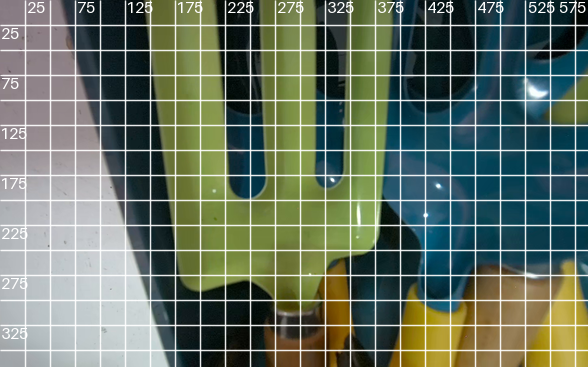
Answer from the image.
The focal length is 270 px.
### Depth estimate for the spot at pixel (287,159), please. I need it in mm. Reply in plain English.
Estimated at 80 mm.

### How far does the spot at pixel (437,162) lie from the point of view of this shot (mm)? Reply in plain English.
Close to 83 mm.

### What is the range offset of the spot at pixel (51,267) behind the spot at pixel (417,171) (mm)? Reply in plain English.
It's 94 mm deeper.

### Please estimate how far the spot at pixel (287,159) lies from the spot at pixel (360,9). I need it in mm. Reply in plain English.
The distance is about 43 mm.

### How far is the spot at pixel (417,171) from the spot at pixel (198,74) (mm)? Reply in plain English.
About 68 mm apart.

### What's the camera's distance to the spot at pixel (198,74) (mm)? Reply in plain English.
The depth is 69 mm.

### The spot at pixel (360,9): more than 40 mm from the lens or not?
yes

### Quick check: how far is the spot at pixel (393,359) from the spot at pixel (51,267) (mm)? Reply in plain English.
Around 219 mm, point to point.

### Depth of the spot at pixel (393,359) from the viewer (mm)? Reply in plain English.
Its depth is about 95 mm.

